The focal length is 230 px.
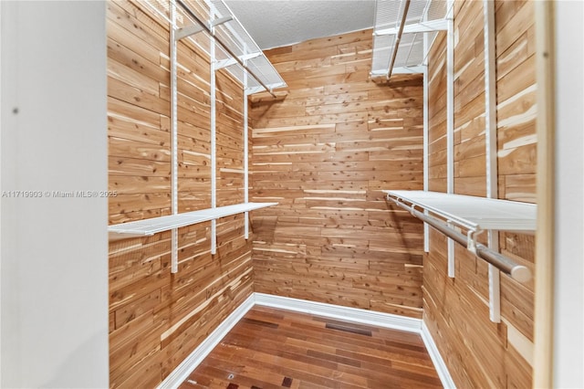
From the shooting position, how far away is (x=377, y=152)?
2.03 m

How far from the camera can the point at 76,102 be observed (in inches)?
14.3

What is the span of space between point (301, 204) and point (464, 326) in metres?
1.46

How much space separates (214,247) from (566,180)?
70.7 inches

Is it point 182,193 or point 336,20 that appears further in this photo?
point 336,20

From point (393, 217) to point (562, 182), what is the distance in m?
1.62

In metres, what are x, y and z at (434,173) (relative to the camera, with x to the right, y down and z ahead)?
(1.06, -0.15, 1.68)

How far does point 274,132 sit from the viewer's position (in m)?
2.30

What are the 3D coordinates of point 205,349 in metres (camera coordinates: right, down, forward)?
(-0.63, 1.13, 1.65)

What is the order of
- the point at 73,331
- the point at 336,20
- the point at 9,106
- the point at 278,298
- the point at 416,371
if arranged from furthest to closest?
the point at 278,298
the point at 336,20
the point at 416,371
the point at 73,331
the point at 9,106

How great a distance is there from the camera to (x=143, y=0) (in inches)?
46.5

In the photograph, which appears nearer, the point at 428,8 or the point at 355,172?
the point at 428,8

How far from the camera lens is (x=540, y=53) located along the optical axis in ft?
1.49

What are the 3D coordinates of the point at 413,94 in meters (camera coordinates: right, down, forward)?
(1.04, -0.85, 1.93)

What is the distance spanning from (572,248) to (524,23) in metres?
0.82

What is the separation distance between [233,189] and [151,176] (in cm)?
87

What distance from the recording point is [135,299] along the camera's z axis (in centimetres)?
116

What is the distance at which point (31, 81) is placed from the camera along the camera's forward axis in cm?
31

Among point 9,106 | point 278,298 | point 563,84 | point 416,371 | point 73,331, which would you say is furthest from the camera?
point 278,298

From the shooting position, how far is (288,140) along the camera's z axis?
2.26 m

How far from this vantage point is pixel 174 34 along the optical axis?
1355 mm

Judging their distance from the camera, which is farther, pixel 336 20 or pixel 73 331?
pixel 336 20

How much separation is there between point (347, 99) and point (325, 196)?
36.5 inches
